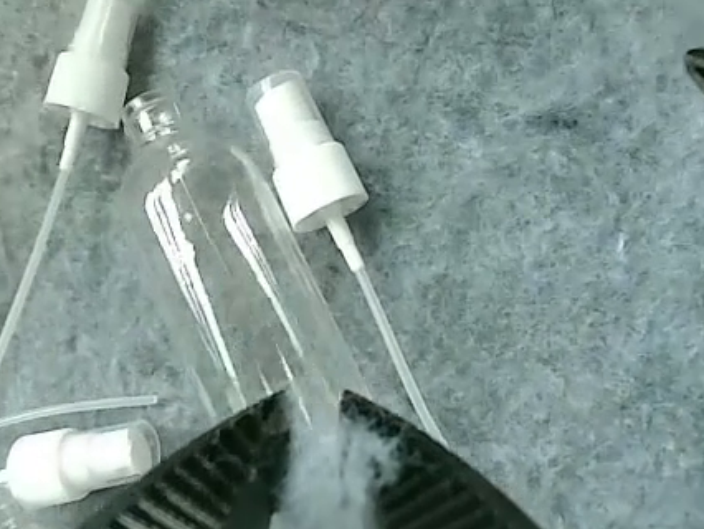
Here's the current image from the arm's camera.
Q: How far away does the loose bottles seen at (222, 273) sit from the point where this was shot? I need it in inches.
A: around 8.9 inches
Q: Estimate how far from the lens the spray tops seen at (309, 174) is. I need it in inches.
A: around 7.9 inches
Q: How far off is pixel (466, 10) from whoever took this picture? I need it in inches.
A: around 8.4 inches
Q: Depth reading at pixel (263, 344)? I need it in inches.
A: around 8.7 inches
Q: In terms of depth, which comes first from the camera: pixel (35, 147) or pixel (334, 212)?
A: pixel (334, 212)
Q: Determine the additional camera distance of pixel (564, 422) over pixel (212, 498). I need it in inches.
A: around 3.9 inches
